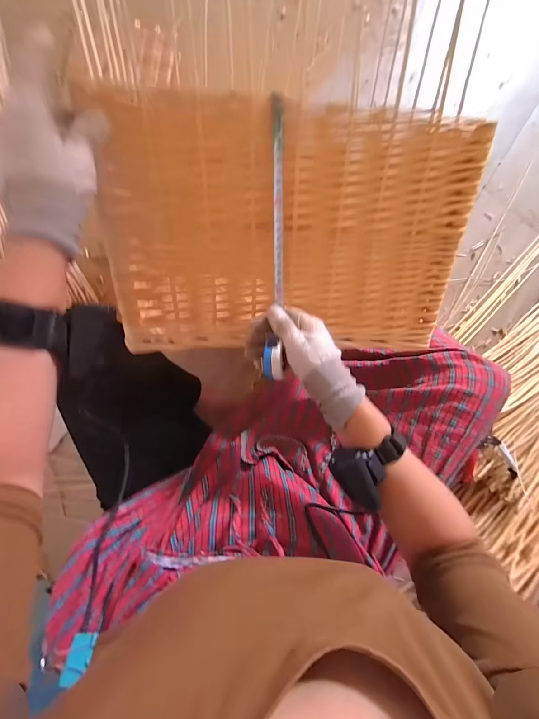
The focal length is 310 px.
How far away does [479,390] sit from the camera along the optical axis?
1.464 ft

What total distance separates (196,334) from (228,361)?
42.8 cm

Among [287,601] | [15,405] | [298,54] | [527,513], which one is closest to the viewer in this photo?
[287,601]

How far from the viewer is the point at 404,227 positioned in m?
0.41

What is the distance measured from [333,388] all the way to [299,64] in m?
1.11

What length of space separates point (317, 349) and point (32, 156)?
30.2cm

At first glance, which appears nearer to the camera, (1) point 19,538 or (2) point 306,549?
(1) point 19,538

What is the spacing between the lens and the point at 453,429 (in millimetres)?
446

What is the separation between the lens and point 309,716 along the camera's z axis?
0.16 m

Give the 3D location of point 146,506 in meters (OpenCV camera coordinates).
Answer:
(-0.164, 0.196, 0.412)

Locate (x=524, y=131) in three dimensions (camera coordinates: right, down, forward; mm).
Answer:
(828, -741, 1004)

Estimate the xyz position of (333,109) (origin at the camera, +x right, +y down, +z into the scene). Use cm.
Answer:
(6.9, -26.9, 33.2)

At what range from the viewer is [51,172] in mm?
256

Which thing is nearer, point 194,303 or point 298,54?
point 194,303

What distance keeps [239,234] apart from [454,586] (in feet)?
1.40

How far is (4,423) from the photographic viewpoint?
0.780ft

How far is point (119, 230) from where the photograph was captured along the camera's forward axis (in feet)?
1.17

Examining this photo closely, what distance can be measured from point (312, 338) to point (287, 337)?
1.18 inches

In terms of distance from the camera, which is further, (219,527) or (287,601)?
(219,527)

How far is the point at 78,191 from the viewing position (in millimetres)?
275

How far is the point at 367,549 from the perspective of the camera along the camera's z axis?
0.45m

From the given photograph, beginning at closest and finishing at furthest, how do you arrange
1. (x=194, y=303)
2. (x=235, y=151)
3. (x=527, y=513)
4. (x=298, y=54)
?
1. (x=235, y=151)
2. (x=194, y=303)
3. (x=527, y=513)
4. (x=298, y=54)

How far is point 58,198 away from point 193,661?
13.68 inches
